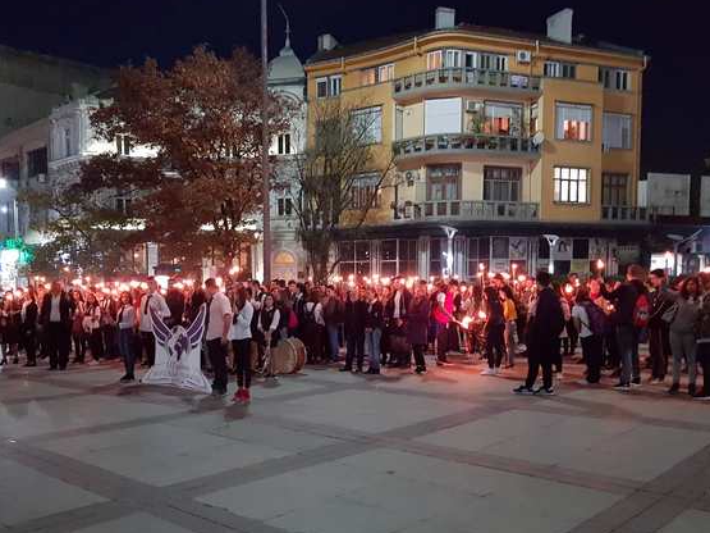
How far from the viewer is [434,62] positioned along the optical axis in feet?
120

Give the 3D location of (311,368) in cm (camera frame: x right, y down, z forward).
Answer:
(-94, 221, 1529)

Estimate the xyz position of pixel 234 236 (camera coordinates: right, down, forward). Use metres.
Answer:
(-4.07, -1.02, 23.83)

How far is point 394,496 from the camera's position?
638 centimetres

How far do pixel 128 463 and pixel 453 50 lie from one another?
106 feet

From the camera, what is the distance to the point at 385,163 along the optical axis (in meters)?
38.0

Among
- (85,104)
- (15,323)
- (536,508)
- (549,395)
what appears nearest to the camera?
(536,508)

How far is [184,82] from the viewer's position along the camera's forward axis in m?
22.0

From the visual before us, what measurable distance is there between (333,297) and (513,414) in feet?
23.0

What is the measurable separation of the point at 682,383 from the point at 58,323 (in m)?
12.6

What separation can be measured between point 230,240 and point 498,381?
1304 centimetres

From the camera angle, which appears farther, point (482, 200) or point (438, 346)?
point (482, 200)

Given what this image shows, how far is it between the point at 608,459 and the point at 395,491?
8.30ft

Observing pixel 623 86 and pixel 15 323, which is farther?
pixel 623 86

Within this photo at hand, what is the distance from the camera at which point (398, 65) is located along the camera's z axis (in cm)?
3839

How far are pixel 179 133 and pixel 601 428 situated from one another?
16.8 m

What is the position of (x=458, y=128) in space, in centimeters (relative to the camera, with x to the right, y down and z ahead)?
(535, -710, 3623)

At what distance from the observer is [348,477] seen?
702 centimetres

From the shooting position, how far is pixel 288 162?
3434 centimetres

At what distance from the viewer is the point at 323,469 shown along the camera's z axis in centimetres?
730

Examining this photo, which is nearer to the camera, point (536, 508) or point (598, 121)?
point (536, 508)

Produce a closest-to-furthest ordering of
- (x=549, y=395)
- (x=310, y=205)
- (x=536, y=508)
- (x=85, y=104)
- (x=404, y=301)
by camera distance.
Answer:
(x=536, y=508)
(x=549, y=395)
(x=404, y=301)
(x=310, y=205)
(x=85, y=104)

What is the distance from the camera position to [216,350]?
11.6 metres
